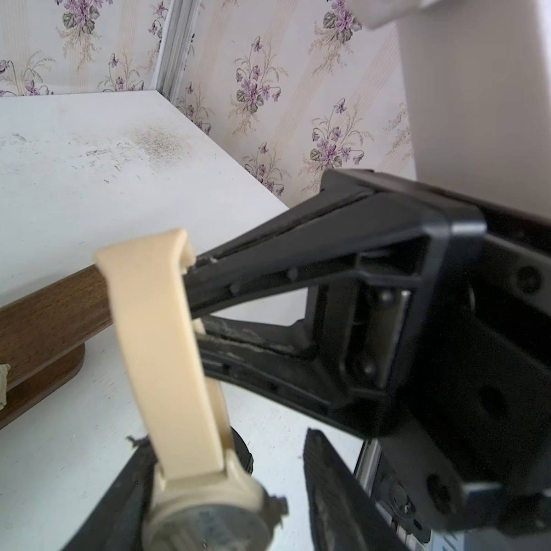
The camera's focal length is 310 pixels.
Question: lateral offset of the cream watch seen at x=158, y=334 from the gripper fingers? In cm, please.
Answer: left: 1.5 centimetres

